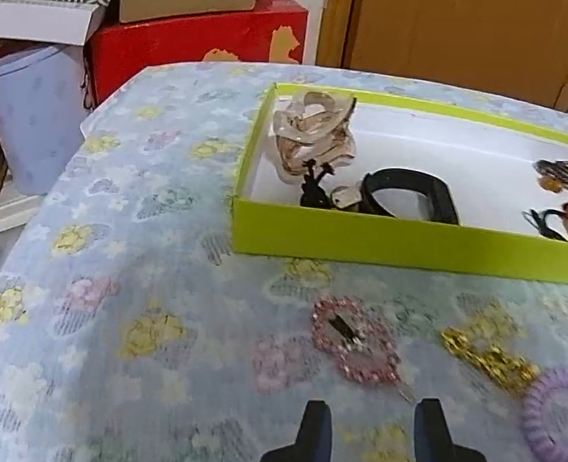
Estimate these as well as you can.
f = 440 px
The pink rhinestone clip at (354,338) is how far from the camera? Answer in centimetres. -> 19
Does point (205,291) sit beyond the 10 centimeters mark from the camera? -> Yep.
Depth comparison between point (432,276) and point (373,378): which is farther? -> point (432,276)
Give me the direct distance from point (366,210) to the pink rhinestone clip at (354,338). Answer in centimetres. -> 8
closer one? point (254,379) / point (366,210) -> point (254,379)
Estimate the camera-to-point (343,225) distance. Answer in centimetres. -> 21
